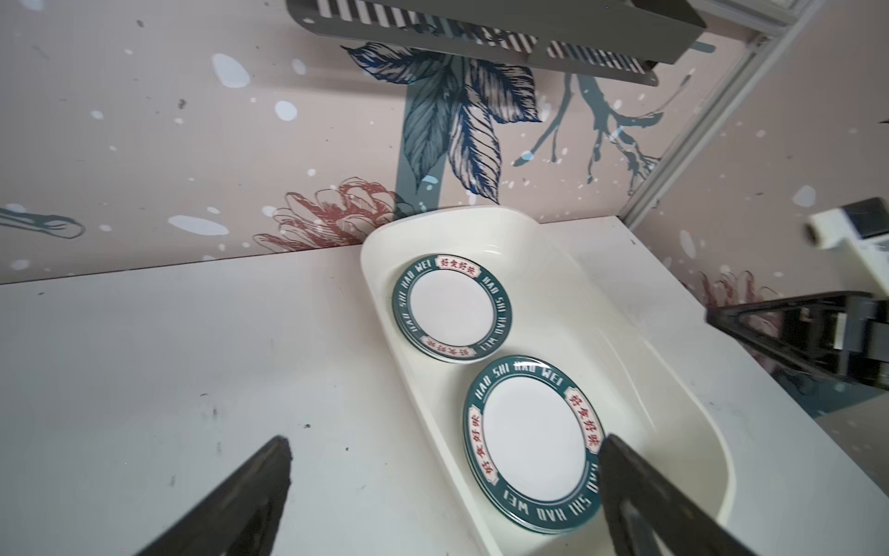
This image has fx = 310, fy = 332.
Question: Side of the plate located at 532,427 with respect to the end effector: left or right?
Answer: My answer: right.

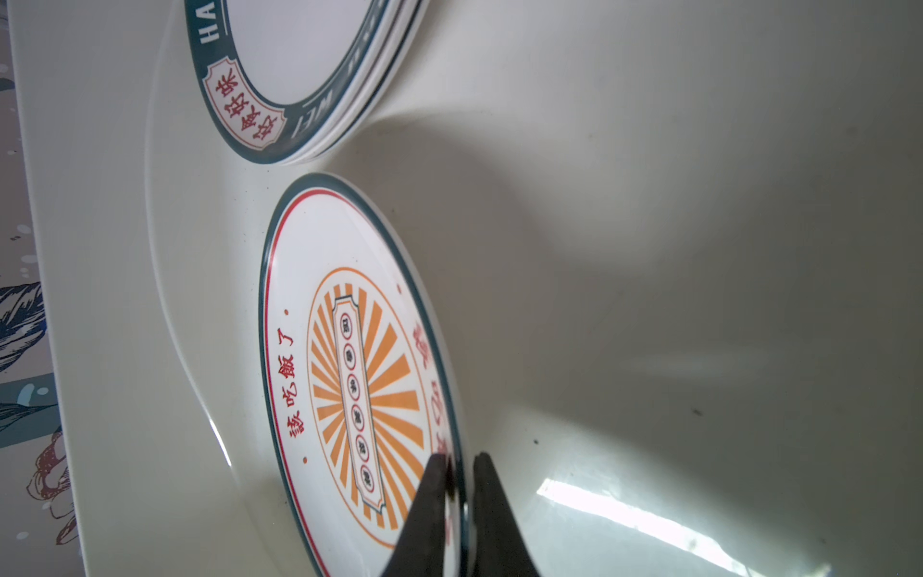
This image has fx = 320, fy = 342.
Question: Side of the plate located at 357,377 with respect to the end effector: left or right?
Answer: My answer: left.

